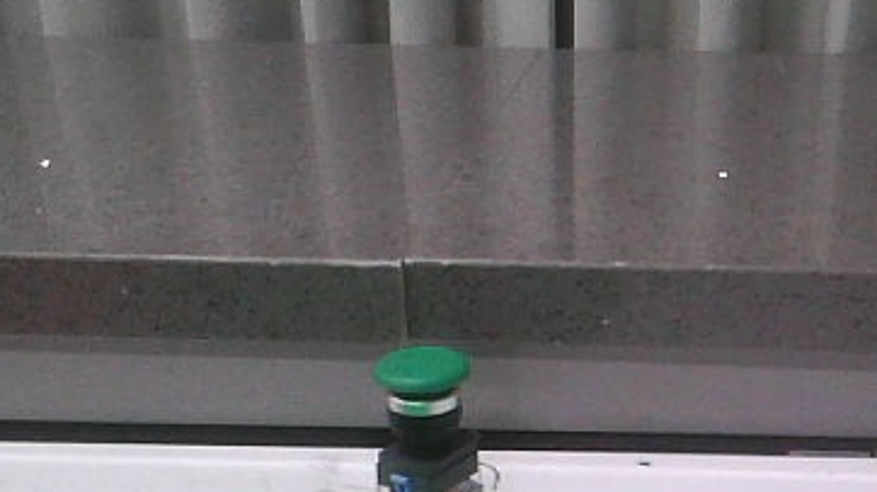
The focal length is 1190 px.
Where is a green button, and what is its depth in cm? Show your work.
Location: (417, 372)
Endpoints: (376, 372), (468, 372)
Apparent size = 468 - 376 = 92 px
Physical size ≈ 3.5 cm
Depth = focal length · physical size / apparent size = 1190 · 3.5 / 92 = 45.3 cm
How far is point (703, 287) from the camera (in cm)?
52.1
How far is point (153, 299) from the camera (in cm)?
53.2
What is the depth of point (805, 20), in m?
1.10
